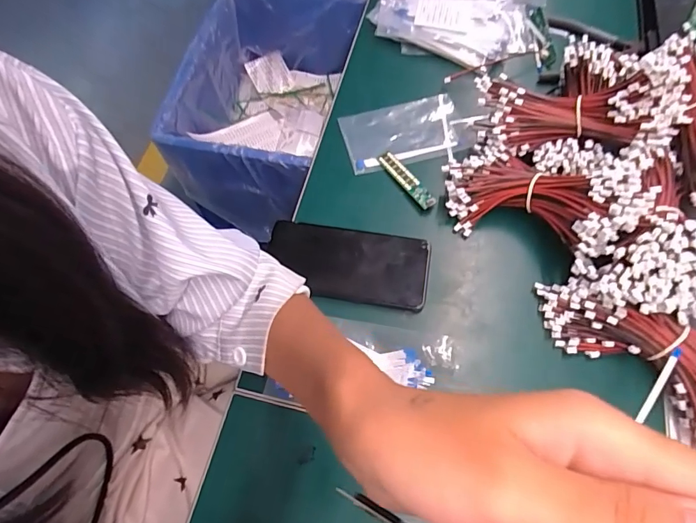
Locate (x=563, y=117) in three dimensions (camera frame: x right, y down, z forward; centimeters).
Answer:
(20.4, -13.5, 41.1)

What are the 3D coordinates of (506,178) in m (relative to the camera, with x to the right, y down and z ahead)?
(0.149, -0.078, 0.409)

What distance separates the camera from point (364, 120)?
19.06 inches

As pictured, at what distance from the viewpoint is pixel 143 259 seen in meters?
0.27

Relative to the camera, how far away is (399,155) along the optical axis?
1.544 ft

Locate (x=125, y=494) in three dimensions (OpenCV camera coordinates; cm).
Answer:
(-21.9, 22.9, 42.9)

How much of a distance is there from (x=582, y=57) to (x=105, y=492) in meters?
0.64

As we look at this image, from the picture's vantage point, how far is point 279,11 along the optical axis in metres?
0.83

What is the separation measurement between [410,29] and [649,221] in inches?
13.32

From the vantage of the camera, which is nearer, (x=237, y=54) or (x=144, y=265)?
(x=144, y=265)

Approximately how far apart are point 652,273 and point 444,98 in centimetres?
28.0

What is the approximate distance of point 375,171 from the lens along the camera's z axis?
46.3 centimetres

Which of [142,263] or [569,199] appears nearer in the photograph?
[142,263]

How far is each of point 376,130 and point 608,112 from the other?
223mm

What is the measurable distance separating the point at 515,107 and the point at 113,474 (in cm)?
53.3

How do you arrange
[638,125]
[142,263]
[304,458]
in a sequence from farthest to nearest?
[638,125], [304,458], [142,263]

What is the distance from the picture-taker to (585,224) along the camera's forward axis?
362 millimetres

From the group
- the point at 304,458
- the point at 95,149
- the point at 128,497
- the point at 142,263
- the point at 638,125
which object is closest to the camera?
the point at 95,149

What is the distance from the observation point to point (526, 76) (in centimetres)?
51.7

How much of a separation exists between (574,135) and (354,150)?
0.22m

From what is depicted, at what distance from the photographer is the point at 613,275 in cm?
35.0

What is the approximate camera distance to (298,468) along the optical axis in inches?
13.50

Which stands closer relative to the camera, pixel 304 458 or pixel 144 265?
pixel 144 265
